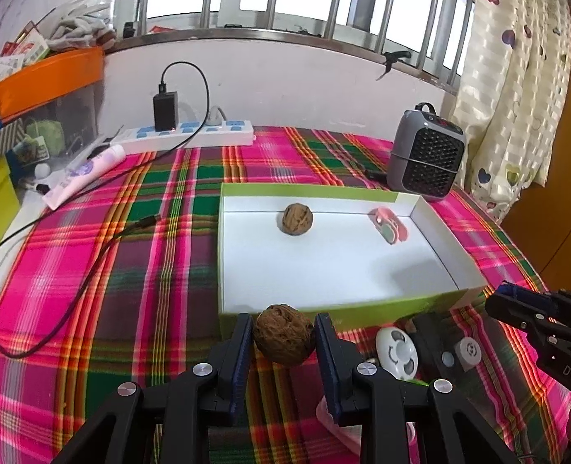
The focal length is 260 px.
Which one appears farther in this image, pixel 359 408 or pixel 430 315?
pixel 430 315

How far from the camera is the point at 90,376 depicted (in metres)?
0.12

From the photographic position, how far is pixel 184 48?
408mm

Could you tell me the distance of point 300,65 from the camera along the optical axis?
0.49 meters

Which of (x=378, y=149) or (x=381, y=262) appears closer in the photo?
(x=381, y=262)

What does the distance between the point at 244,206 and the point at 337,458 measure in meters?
0.23

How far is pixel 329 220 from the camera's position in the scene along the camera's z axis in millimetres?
275

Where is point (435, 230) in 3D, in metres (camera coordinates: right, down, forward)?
(0.175, -0.005, 0.263)

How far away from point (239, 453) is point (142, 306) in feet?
0.41

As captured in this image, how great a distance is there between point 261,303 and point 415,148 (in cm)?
28.2

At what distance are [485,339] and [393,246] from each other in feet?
0.47

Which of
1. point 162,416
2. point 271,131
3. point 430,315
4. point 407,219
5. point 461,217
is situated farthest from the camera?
point 271,131

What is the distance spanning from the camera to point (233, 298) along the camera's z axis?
18.3 cm

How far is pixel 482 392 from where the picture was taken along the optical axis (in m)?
0.14

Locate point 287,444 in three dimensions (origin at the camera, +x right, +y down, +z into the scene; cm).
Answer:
(0.2, 12.2, 11.0)

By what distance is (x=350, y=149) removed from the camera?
1.565 feet

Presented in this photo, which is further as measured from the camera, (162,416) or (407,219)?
(407,219)

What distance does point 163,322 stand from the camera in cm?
16.0

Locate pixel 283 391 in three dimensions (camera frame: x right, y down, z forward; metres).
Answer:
(-0.001, 0.098, 0.136)

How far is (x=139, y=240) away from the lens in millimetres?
216

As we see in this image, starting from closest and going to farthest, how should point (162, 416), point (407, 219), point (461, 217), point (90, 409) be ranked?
point (162, 416) → point (90, 409) → point (407, 219) → point (461, 217)

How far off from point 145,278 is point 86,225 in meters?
0.12

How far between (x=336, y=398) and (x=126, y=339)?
6.01 inches
